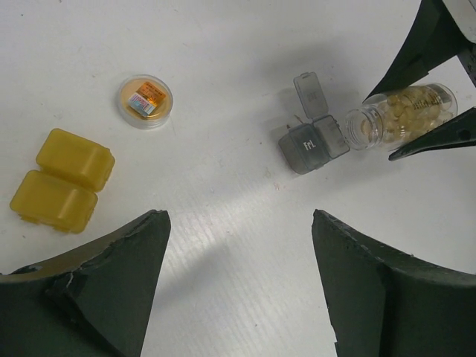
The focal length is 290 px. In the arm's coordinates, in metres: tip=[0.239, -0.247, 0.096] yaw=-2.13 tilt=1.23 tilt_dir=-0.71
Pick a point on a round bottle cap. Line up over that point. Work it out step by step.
Round bottle cap: at (144, 97)
Going straight down, the gripper lands at: (200, 236)
Offset right in the image ≈ -0.052 m
Offset up in the image ≈ 0.096 m
Image right, in the arm's axes = (cos(yaw), sin(yaw)) = (cos(-2.13), sin(-2.13)) = (-0.531, -0.848)
Image up, in the arm's axes = (-sin(yaw), cos(yaw)) = (0.848, -0.531)
Move = offset right × image right + offset up × image up = -0.052 × (-0.531, -0.848) + 0.096 × (0.848, -0.531) = (0.109, -0.007) m
Goal = tip + move = (0.239, -0.247) + (0.109, -0.007) = (0.348, -0.254) m
Length of the move = √(0.109² + (-0.007)²) = 0.109 m
Already lined up (within 0.02 m)? 0.109 ≥ 0.02, so no
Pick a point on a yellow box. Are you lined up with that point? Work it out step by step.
Yellow box: at (45, 198)
Going straight down, the gripper lands at: (200, 236)
Offset right in the image ≈ -0.099 m
Offset up in the image ≈ 0.013 m
Image right, in the arm's axes = (cos(yaw), sin(yaw)) = (cos(-2.13), sin(-2.13)) = (-0.531, -0.848)
Image up, in the arm's axes = (-sin(yaw), cos(yaw)) = (0.848, -0.531)
Move = offset right × image right + offset up × image up = -0.099 × (-0.531, -0.848) + 0.013 × (0.848, -0.531) = (0.064, 0.077) m
Goal = tip + move = (0.239, -0.247) + (0.064, 0.077) = (0.303, -0.170) m
Length of the move = √(0.064² + 0.077²) = 0.100 m
Lined up (within 0.02 m)? 0.100 ≥ 0.02, so no
